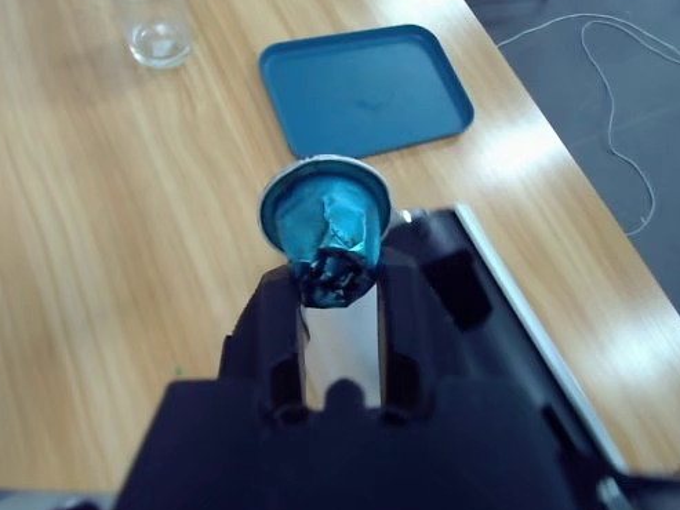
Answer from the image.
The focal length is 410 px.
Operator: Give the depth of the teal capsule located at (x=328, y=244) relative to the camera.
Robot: 0.109 m from the camera.
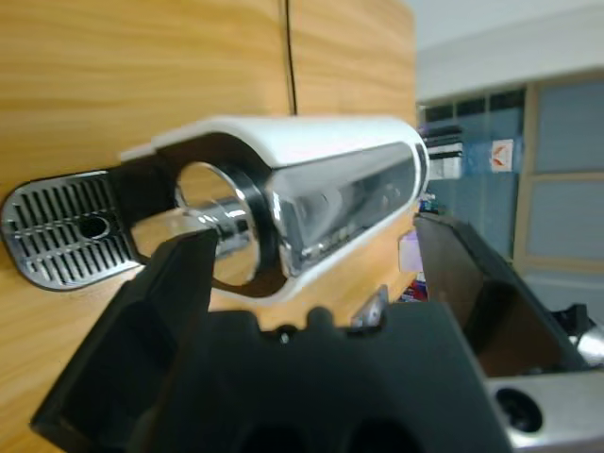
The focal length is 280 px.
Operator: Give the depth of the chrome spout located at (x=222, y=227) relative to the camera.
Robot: 0.125 m from the camera.
